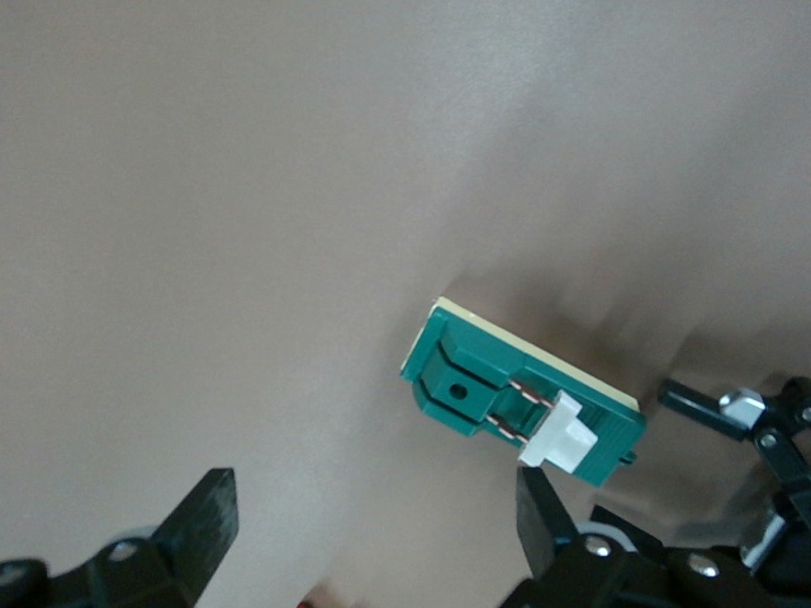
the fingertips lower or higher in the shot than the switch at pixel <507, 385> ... lower
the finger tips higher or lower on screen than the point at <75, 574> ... higher
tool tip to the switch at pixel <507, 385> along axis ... 7 cm
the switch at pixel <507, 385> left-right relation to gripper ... right
